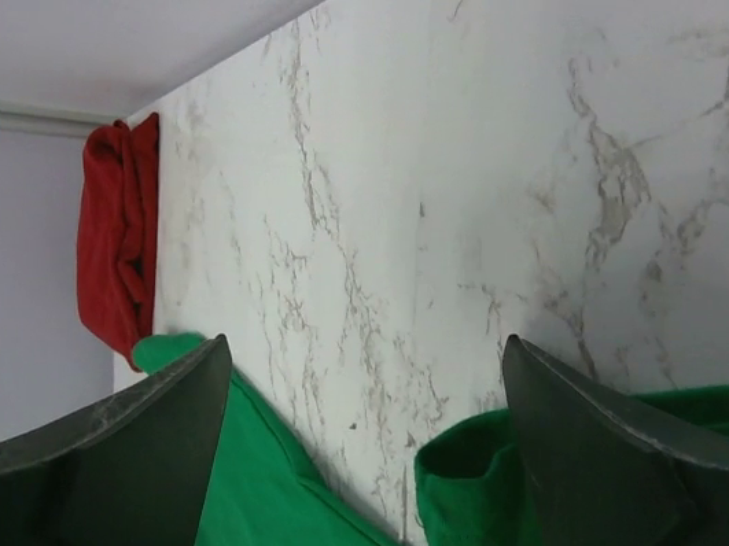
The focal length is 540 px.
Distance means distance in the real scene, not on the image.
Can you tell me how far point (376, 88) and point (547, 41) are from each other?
0.078 m

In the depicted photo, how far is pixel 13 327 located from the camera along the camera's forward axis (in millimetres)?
660

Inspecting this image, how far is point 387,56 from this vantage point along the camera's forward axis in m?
0.199

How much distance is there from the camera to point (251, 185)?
1.001 ft

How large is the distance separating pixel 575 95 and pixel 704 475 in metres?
0.103

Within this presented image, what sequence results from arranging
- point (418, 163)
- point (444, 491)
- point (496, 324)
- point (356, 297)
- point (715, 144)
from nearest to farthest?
point (715, 144) → point (444, 491) → point (496, 324) → point (418, 163) → point (356, 297)

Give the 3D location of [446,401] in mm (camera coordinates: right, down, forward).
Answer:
(27, 42, 177)

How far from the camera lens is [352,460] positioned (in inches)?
8.84

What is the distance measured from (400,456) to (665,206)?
12.7cm

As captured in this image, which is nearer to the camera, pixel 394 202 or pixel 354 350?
pixel 394 202

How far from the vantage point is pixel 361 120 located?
0.214m

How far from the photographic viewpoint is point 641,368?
12.2cm

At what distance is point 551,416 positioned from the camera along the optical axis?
111 millimetres

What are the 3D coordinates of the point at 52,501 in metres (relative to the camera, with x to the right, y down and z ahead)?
(-0.039, 0.029, 0.068)

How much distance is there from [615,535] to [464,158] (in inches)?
4.54

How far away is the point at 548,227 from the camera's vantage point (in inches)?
5.62

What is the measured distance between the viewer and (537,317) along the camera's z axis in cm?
14.6

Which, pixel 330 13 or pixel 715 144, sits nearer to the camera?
pixel 715 144

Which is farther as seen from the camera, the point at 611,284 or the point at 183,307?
the point at 183,307

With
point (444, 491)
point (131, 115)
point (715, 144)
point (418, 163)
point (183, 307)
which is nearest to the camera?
point (715, 144)

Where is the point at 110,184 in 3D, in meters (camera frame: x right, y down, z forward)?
(-0.228, -0.080, 0.483)

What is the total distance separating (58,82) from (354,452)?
1.362 ft

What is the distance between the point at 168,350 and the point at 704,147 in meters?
0.370
